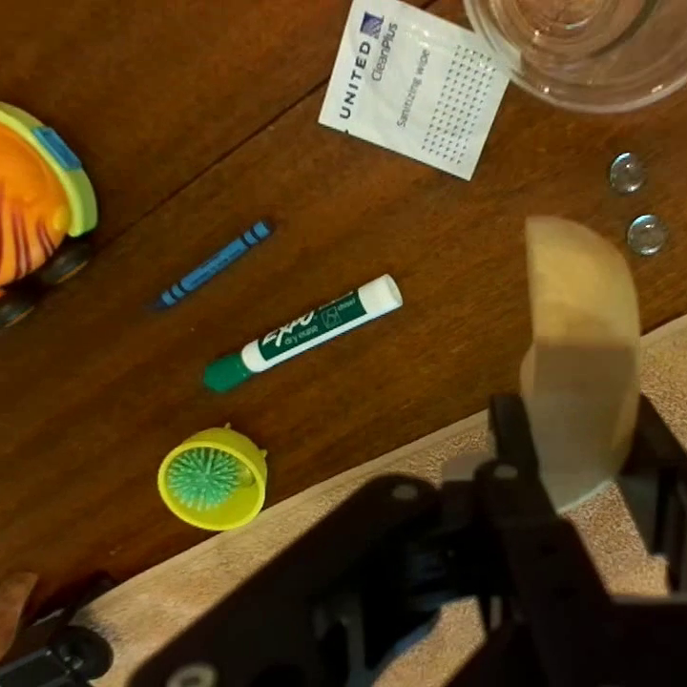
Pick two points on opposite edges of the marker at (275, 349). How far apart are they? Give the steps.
Actual size ~ 12.5 cm
Endpoints: (203, 385), (398, 288)
Size in pixels = sqrt((398 - 203)**2 + (385 - 288)**2) = 218 px
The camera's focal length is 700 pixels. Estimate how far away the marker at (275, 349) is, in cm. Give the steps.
Distance = focal length * actual size / size in pixels = 700 * 12.5 / 218 = 40.1 cm
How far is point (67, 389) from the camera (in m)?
0.411
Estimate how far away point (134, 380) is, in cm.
40.8
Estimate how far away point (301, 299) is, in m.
0.385
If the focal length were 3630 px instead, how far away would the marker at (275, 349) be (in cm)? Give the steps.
Distance = focal length * actual size / size in pixels = 3630 * 12.5 / 218 = 208.1 cm
